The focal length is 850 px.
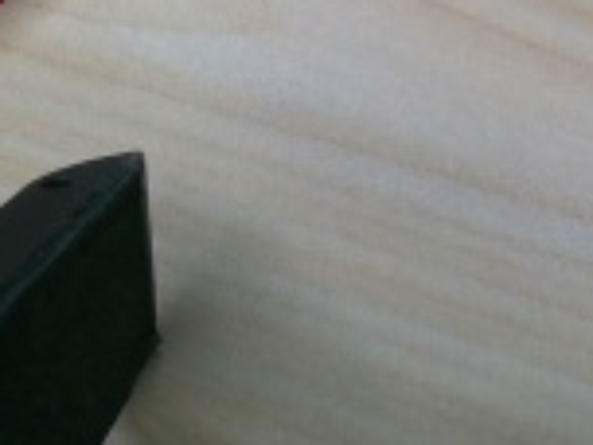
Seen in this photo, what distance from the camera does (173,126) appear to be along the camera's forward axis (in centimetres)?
11.8

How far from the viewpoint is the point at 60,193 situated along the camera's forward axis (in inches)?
3.13

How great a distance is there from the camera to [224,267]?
10.8cm

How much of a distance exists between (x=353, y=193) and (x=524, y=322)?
0.027 metres

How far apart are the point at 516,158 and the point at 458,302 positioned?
0.021 m

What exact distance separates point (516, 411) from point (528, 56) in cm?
4.9

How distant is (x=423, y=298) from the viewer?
104mm

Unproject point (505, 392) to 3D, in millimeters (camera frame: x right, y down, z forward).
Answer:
(24, 20, 98)

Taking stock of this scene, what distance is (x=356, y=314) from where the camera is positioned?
104 millimetres

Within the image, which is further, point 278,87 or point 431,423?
point 278,87

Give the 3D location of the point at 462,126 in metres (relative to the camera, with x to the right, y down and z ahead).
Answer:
(0.023, -0.013, 0.112)

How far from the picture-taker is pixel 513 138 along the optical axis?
111 mm

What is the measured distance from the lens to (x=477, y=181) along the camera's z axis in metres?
0.109

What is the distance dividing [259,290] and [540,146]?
0.041 m

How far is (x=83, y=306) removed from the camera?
2.96 inches

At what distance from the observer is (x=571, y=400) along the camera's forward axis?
9.6 centimetres

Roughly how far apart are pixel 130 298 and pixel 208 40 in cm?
5.0

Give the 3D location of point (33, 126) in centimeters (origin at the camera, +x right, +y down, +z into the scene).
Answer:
(-3.5, -1.3, 12.0)

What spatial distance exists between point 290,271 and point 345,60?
32 mm
